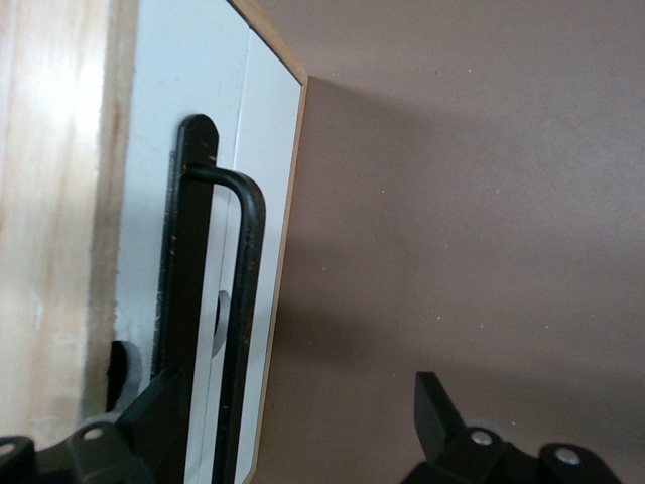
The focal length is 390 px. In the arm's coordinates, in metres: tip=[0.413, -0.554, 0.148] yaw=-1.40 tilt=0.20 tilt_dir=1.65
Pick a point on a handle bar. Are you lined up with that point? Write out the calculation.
Handle bar: pixel (241, 303)
Where the gripper would land: (352, 309)
Gap right in the picture ≈ -0.022 m
Gap up in the picture ≈ 0.040 m
Picture right, in the arm's axes = (cos(yaw), sin(yaw)) = (cos(-1.40), sin(-1.40)) = (0.170, -0.985)
Picture up, in the arm's axes = (-sin(yaw), cos(yaw)) = (0.985, 0.170)
Move = gap right · picture right + gap up · picture up = -0.022 · (0.170, -0.985) + 0.040 · (0.985, 0.170) = (0.036, 0.028) m
Target = tip + move = (0.413, -0.554) + (0.036, 0.028) = (0.449, -0.526) m
Length of the move = √(0.036² + 0.028²) = 0.046 m
Lined up (within 0.02 m)? 0.046 ≥ 0.02, so no
